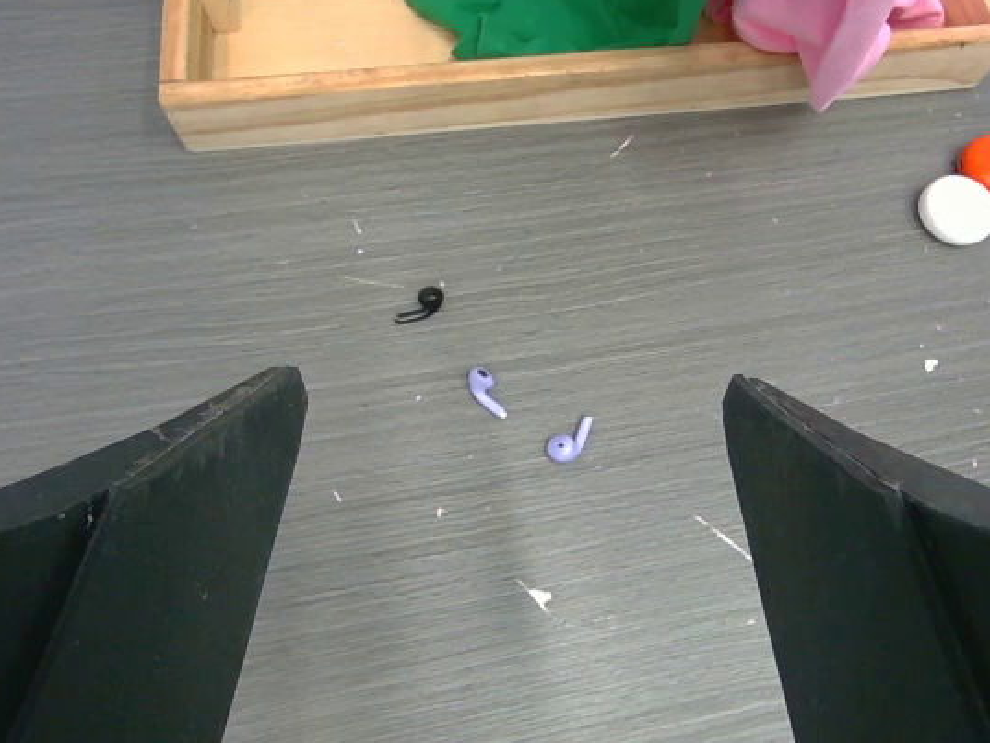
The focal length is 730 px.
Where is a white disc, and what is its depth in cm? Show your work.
Location: (957, 207)
Opposite edges: (941, 177), (974, 241)
Apparent span = sqrt((974 - 941)^2 + (241 - 177)^2) = 72 px
Real span ≈ 4.8 cm
Depth = focal length * real span / apparent span = 730 * 4.8 / 72 = 48.7 cm
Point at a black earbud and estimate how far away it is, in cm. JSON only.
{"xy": [430, 295], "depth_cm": 43.4}
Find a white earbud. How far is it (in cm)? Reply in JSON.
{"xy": [482, 382], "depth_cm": 41.2}
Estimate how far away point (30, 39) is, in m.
0.496
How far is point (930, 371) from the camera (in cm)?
44.4
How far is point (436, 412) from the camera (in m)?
0.414
